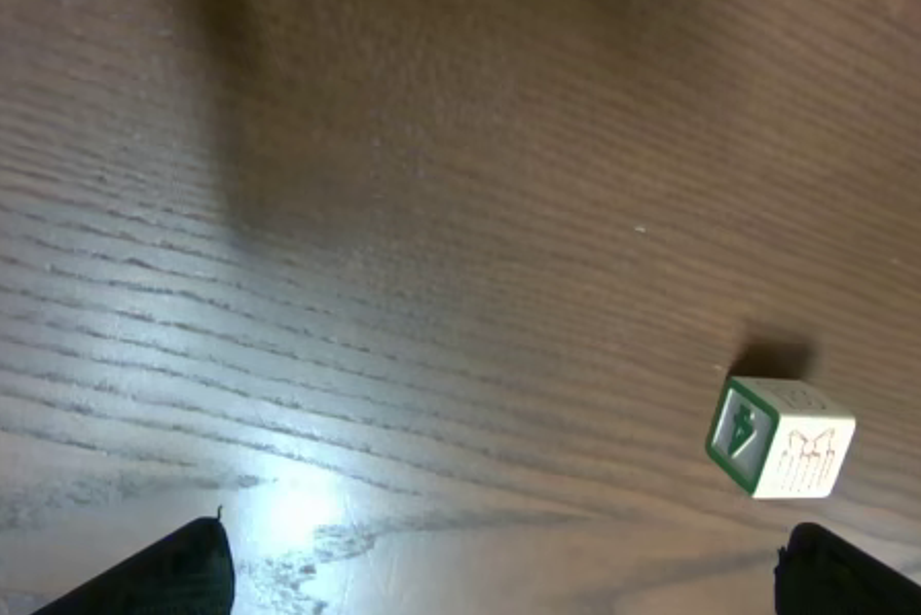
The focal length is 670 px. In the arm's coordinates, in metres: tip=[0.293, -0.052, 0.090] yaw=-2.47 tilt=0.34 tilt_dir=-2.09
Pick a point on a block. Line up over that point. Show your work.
Block: pixel (780, 437)
Going straight down, the gripper lands at: (389, 328)
Gap right in the picture ≈ 0.110 m
Gap up in the picture ≈ -0.035 m
Picture right, in the arm's axes = (cos(yaw), sin(yaw)) = (cos(-2.47), sin(-2.47)) = (-0.783, -0.622)
Picture up, in the arm's axes = (-sin(yaw), cos(yaw)) = (0.622, -0.783)
Move = gap right × picture right + gap up × picture up = 0.110 × (-0.783, -0.622) + (-0.035) × (0.622, -0.783) = (-0.108, -0.041) m
Goal = tip + move = (0.293, -0.052) + (-0.108, -0.041) = (0.185, -0.093) m
Length of the move = √((-0.108)² + (-0.041)²) = 0.116 m
Lined up already (within 0.02 m)? 0.116 ≥ 0.02, so no
